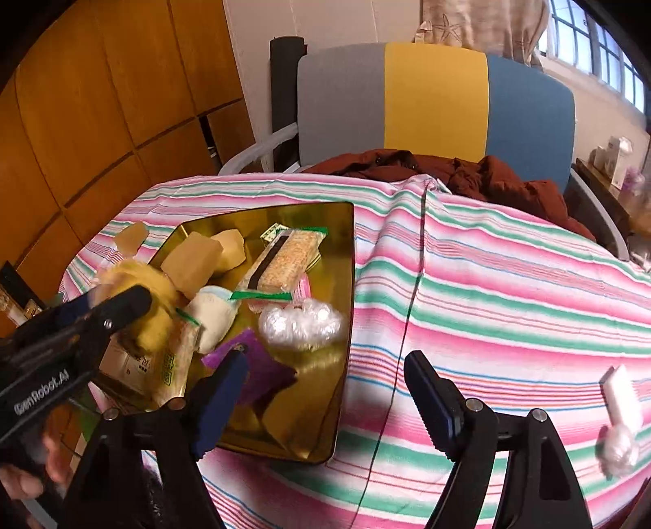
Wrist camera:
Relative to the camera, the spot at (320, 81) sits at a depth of 71.3 centimetres.
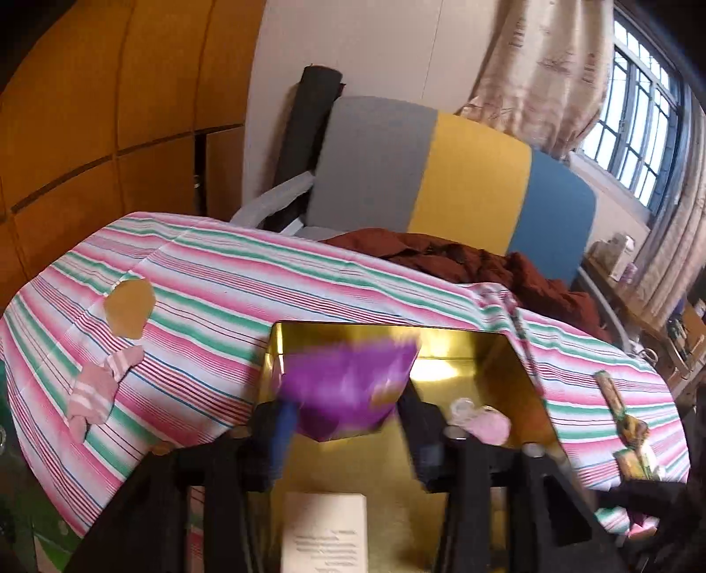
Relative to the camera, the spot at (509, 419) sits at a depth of 25.0 centimetres.
